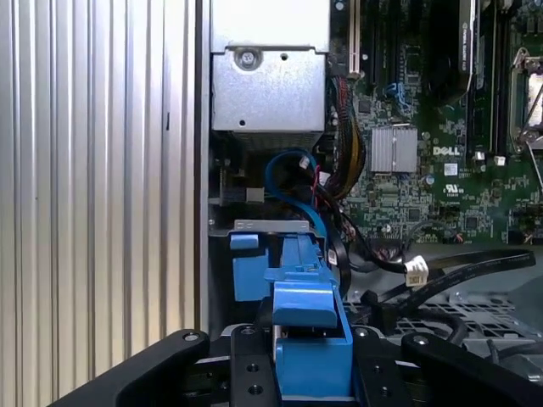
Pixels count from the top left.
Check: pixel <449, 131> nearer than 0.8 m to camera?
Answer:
Yes.
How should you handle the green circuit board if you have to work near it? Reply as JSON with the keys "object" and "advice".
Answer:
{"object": "green circuit board", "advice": "Avoid static discharge, don't press on the components, and hold it only by its edges if it has to be moved."}
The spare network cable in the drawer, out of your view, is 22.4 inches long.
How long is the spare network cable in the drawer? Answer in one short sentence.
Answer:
The spare network cable is 22.4 inches long.
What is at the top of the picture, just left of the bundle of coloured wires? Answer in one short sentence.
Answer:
It is a silver metal box that looks like a power supply.
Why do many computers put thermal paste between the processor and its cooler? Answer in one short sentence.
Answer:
It fills tiny air gaps so that heat passes more easily from the processor to the cooler.
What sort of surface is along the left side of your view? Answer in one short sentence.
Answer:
It is a pale, ridged surface with long parallel grooves.
